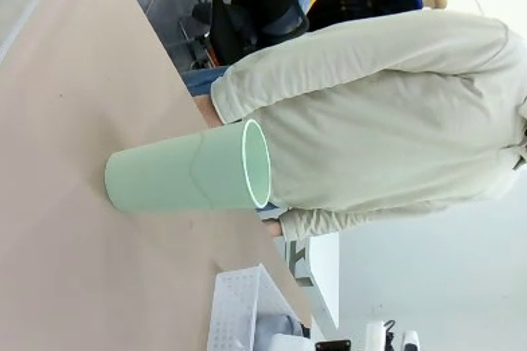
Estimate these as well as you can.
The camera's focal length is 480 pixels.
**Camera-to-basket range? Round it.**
around 69 centimeters

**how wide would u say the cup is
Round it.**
around 7 centimeters

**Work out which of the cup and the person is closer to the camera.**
the cup

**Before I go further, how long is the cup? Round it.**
around 17 centimeters

